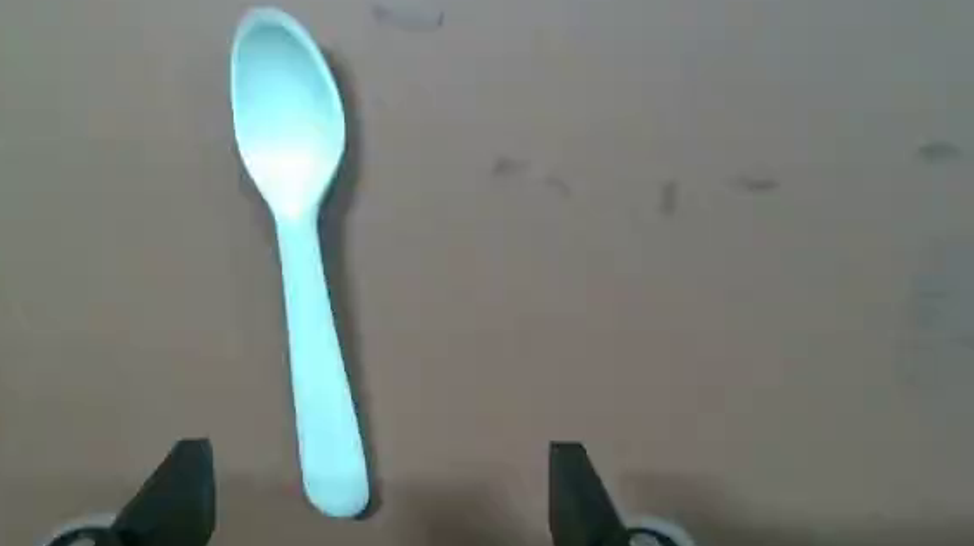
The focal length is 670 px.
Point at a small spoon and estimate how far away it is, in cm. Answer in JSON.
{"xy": [301, 254], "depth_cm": 19.4}
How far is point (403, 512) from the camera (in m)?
0.211
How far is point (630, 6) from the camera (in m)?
0.156
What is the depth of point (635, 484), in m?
0.183
